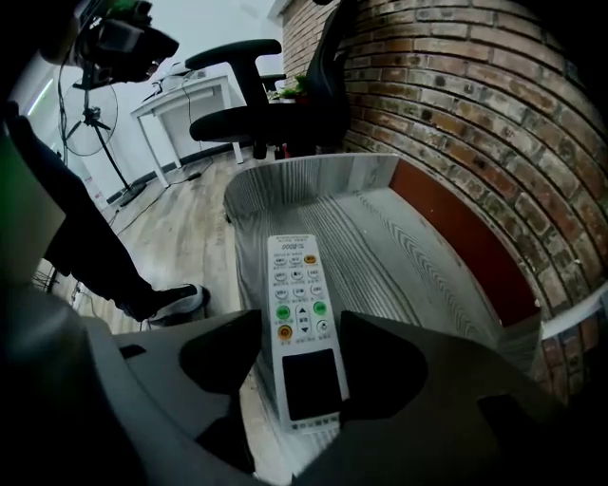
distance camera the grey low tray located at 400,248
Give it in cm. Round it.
About 16 centimetres.
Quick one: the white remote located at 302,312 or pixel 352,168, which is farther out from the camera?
Pixel 352,168.
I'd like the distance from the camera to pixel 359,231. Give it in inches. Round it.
About 7 inches.
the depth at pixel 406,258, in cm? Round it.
About 15 centimetres.
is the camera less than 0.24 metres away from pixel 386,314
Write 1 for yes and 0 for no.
1
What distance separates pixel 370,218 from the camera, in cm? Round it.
About 19 centimetres.
